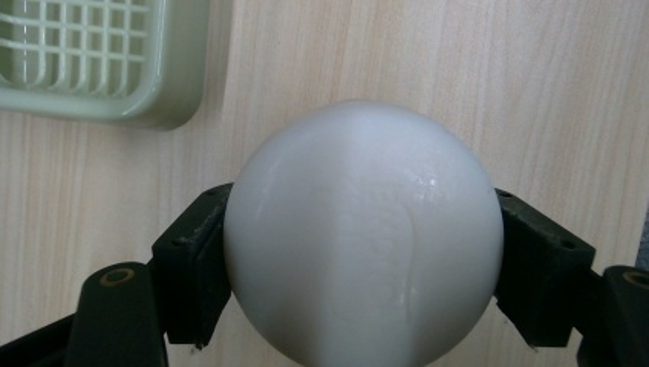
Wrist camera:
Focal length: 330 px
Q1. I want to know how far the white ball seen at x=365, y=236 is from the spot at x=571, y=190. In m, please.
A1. 0.137

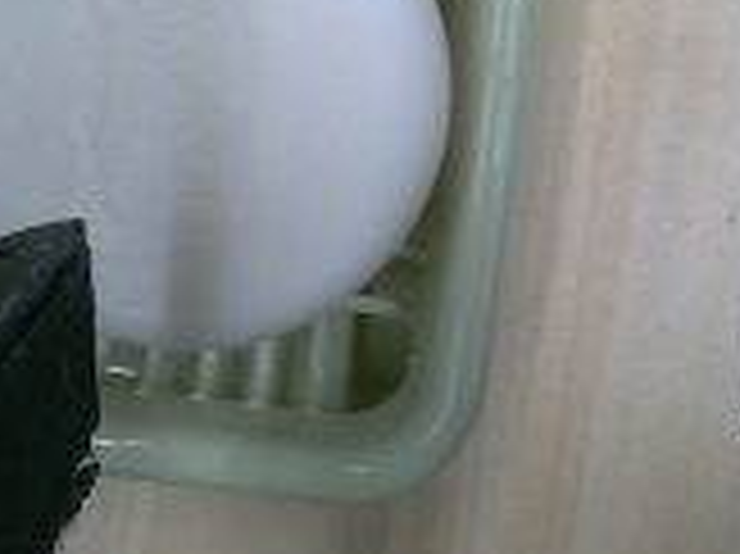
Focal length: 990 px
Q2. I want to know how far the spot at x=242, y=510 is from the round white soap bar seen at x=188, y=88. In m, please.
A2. 0.092

